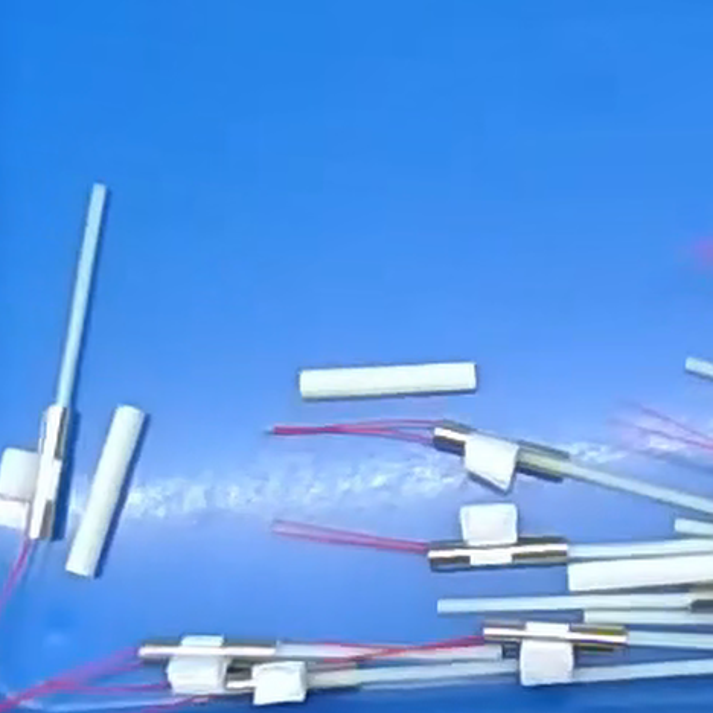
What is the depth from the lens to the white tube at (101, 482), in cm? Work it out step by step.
Opposite edges: (134, 406), (78, 577)
Actual size across the view ≈ 3.1 cm
Size in pixels = sqrt((134 - 78)^2 + (577 - 406)^2) = 180 px
Focal length ≈ 1220 px
Depth = focal length * actual size / size in pixels = 1220 * 3.1 / 180 = 21.0 cm
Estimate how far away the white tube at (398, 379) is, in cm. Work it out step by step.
Opposite edges: (297, 385), (478, 378)
Actual size across the view ≈ 3.1 cm
Size in pixels = sqrt((478 - 297)^2 + (385 - 378)^2) = 181 px
Depth = focal length * actual size / size in pixels = 1220 * 3.1 / 181 = 20.9 cm
